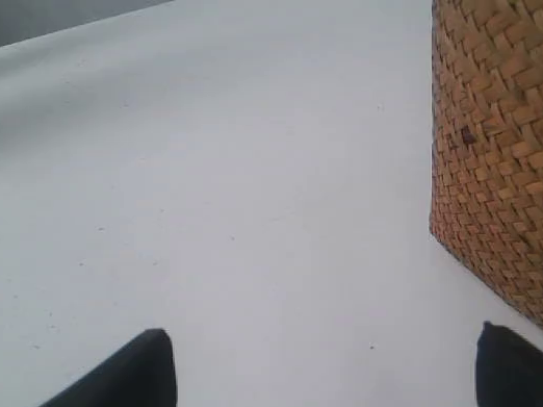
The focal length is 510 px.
If the gripper moves 2.6 centimeters in the direction it points, is it still short of the straw basket near (x=542, y=82), or not? (yes/no)
Answer: yes
How big is the sideways gap from the hand to the straw basket near (x=542, y=82), and which way? [centimeters]
Answer: Just about 6.7 centimeters right.
in gripper frame, up/down to the straw basket near (x=542, y=82)? [centimeters]
Answer: Estimate: 5.8 centimeters up.
